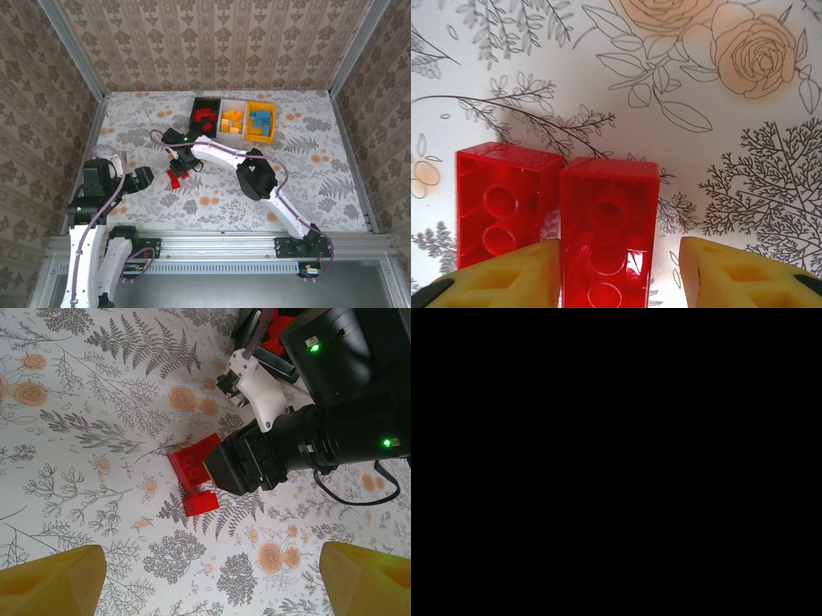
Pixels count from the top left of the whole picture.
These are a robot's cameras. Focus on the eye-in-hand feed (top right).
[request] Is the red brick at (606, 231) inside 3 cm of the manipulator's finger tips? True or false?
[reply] True
